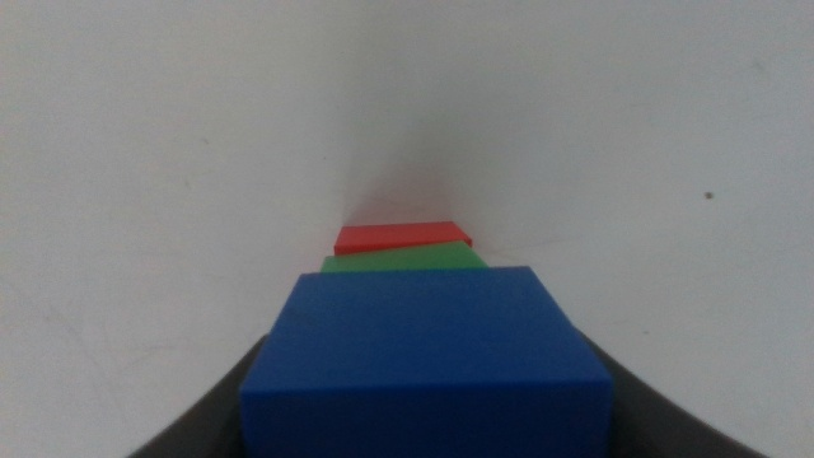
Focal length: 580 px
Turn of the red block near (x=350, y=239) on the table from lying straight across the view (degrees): 3 degrees
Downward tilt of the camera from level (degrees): 82 degrees
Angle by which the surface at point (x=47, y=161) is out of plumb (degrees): 90 degrees
